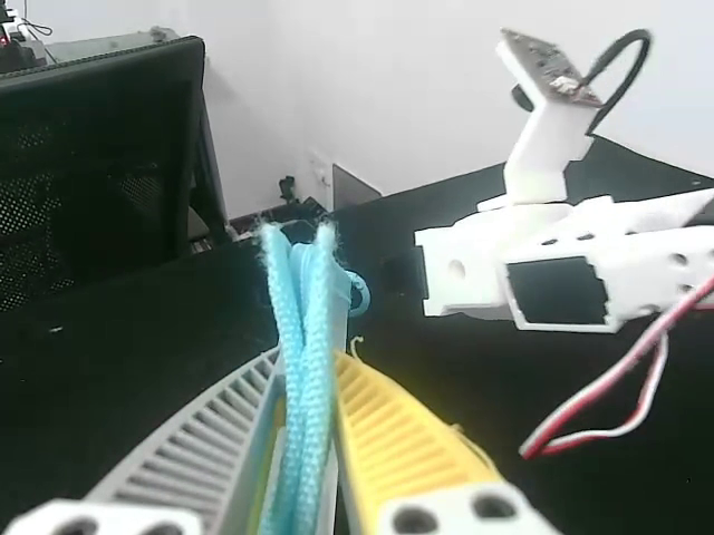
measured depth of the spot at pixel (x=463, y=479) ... 79 mm
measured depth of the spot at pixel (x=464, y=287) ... 219 mm
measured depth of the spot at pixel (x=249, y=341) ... 418 mm
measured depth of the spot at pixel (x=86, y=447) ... 344 mm
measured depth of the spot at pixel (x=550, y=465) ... 315 mm
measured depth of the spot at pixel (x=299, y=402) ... 108 mm
